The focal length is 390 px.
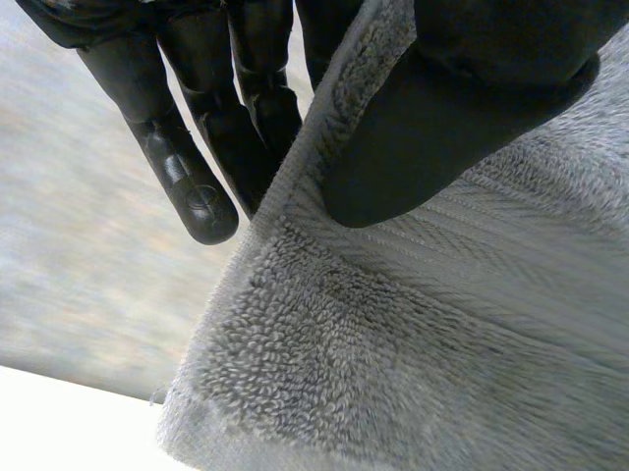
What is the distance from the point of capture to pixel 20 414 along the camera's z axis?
0.488 m

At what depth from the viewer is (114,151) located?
1.879ft

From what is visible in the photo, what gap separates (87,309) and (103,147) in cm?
25.2

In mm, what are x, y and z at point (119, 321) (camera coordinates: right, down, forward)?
(-318, 134, 623)

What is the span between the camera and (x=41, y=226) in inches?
21.62

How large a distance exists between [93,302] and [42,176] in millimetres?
202

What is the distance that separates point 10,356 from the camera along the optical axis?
56.4 centimetres

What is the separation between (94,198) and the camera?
0.573 metres

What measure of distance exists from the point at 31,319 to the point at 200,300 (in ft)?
0.801

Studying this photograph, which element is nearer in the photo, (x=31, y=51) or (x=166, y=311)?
(x=31, y=51)

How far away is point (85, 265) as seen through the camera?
58.5 centimetres

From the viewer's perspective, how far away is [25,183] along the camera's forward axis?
0.530 metres

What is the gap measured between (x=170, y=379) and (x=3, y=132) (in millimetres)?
454

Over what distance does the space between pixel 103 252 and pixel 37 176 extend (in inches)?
5.44

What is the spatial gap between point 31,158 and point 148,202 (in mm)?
161

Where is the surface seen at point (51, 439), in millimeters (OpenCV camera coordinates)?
(-331, 252, 479)

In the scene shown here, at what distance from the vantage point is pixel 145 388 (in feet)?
2.172

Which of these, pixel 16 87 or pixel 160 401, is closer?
pixel 16 87

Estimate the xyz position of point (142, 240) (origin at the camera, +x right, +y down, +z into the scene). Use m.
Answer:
(-0.276, 0.003, 0.615)

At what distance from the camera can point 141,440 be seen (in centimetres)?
56.3

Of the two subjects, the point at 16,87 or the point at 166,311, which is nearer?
the point at 16,87
